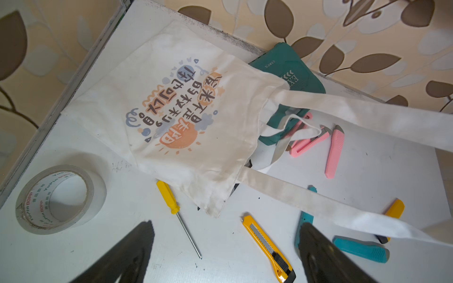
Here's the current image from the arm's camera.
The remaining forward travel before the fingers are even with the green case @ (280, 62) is 41.3 centimeters.
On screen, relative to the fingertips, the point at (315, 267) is lower.
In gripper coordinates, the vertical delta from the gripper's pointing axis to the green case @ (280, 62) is 7.2 centimeters up.
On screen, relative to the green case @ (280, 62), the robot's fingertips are lower.
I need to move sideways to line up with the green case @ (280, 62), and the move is 15.1 centimeters right.
